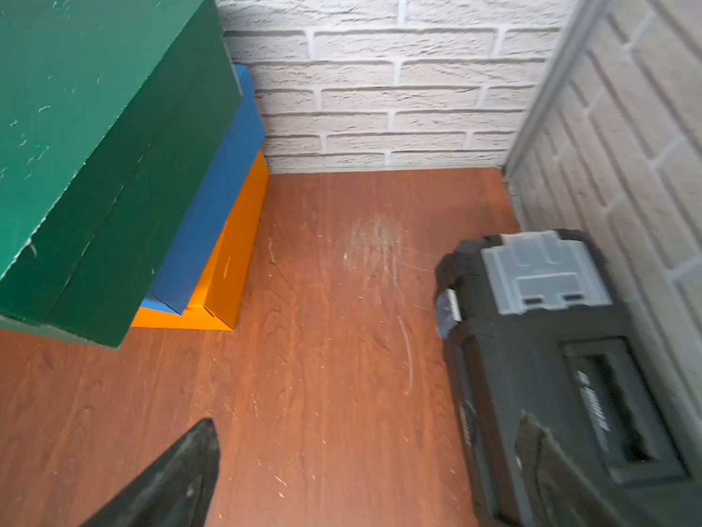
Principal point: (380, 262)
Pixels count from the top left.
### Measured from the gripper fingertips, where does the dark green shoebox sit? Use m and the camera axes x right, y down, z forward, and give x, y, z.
[-0.225, -0.162, 0.151]

